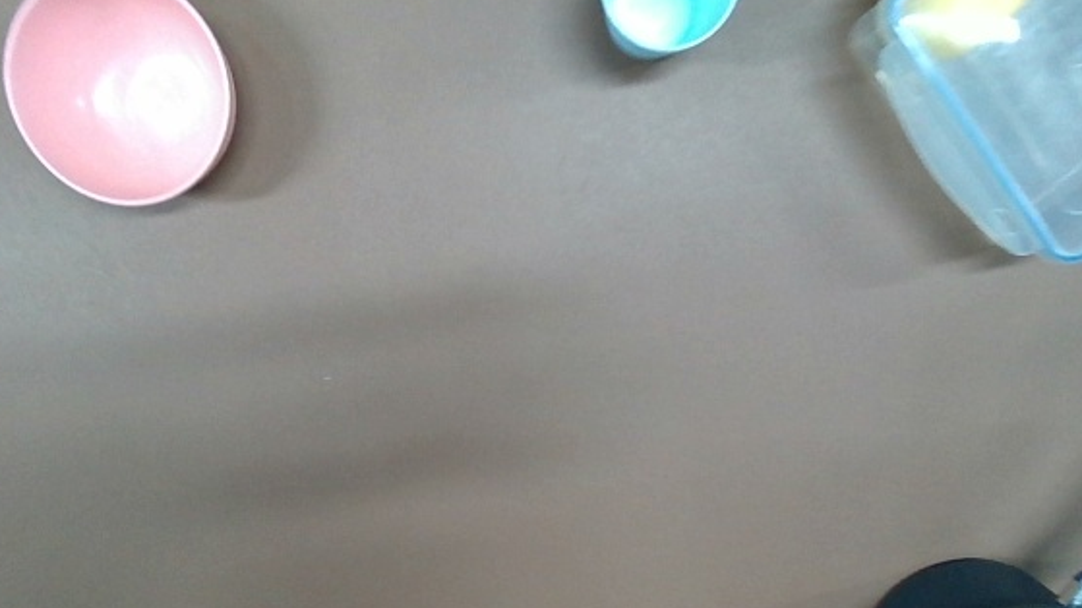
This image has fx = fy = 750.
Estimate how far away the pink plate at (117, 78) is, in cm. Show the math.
Actual span ≈ 13.7 cm
Edge pixels: (36, 151), (199, 15)
Span in the image = sqrt((199 - 36)^2 + (151 - 15)^2) = 212 px
Distance from the camera = focal length * actual span / span in the image = 750 * 13.7 / 212 = 48.5 cm
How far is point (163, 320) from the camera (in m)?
0.541
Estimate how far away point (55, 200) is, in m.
0.521
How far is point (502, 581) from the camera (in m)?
0.588
